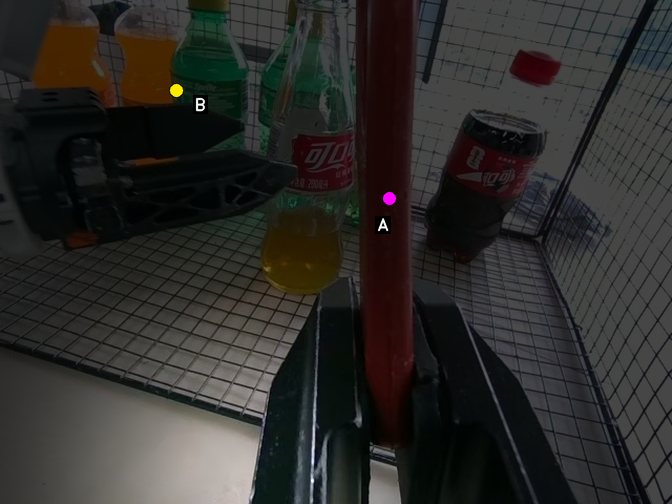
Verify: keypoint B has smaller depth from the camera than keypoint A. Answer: no
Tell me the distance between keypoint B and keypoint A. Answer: 302 millimetres
